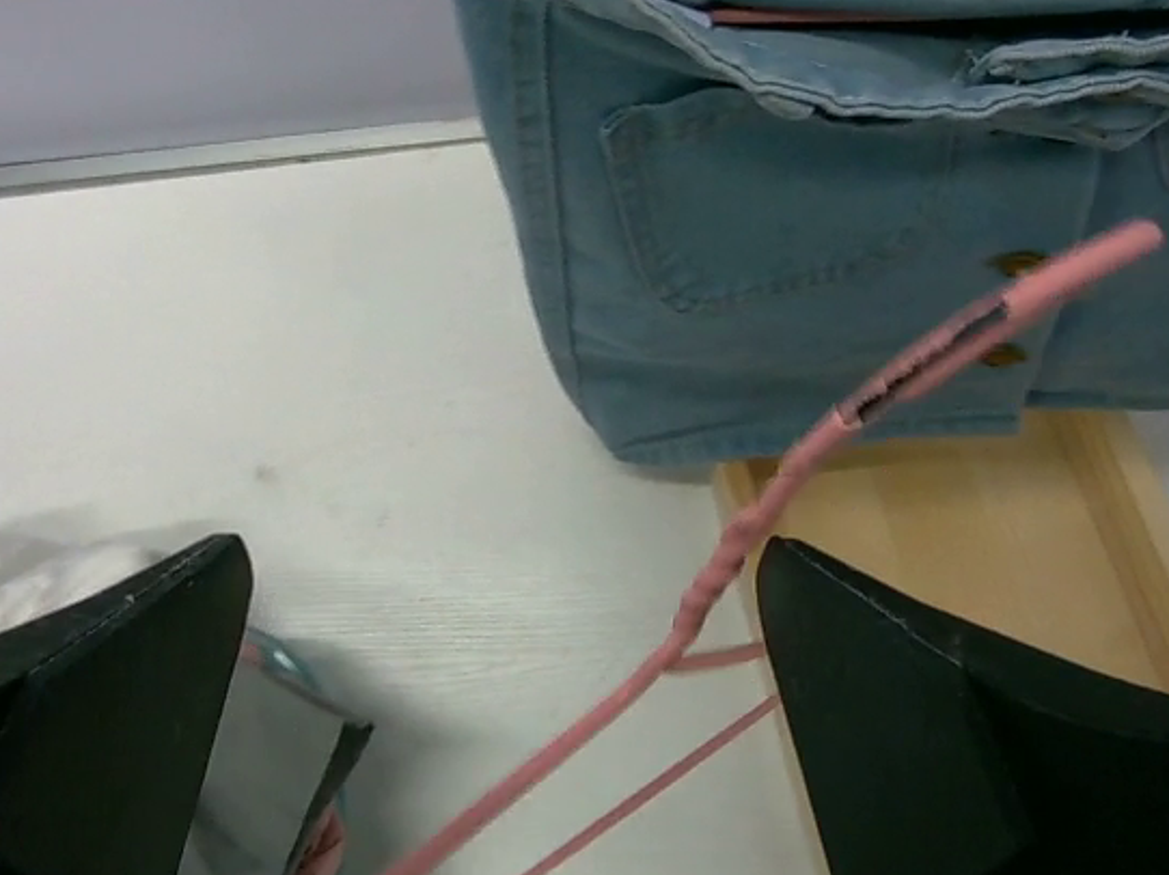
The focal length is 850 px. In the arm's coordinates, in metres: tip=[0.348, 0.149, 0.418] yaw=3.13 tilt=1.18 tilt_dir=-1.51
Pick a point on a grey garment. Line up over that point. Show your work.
Grey garment: pixel (287, 748)
Where the gripper would land: (601, 657)
Gap right in the picture ≈ -0.138 m
Gap up in the picture ≈ -0.050 m
Picture right, in the arm's axes = (cos(yaw), sin(yaw)) = (cos(3.13), sin(3.13)) = (-1.000, 0.012)
Picture up, in the arm's axes = (-sin(yaw), cos(yaw)) = (-0.012, -1.000)
Move = gap right · picture right + gap up · picture up = -0.138 · (-1.000, 0.012) + (-0.050) · (-0.012, -1.000) = (0.139, 0.048) m
Goal = tip + move = (0.348, 0.149) + (0.139, 0.048) = (0.487, 0.197) m
Length of the move = √(0.139² + 0.048²) = 0.147 m
Lined up already (within 0.02 m)? 0.147 ≥ 0.02, so no
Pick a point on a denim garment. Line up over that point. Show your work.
Denim garment: pixel (753, 210)
Where the gripper would land: (601, 657)
Gap right in the picture ≈ 0.077 m
Gap up in the picture ≈ 0.160 m
Picture right, in the arm's axes = (cos(yaw), sin(yaw)) = (cos(3.13), sin(3.13)) = (-1.000, 0.012)
Picture up, in the arm's axes = (-sin(yaw), cos(yaw)) = (-0.012, -1.000)
Move = gap right · picture right + gap up · picture up = 0.077 · (-1.000, 0.012) + 0.160 · (-0.012, -1.000) = (-0.079, -0.159) m
Goal = tip + move = (0.348, 0.149) + (-0.079, -0.159) = (0.269, -0.010) m
Length of the move = √((-0.079)² + (-0.159)²) = 0.178 m
Lined up already (within 0.02 m)? 0.178 ≥ 0.02, so no
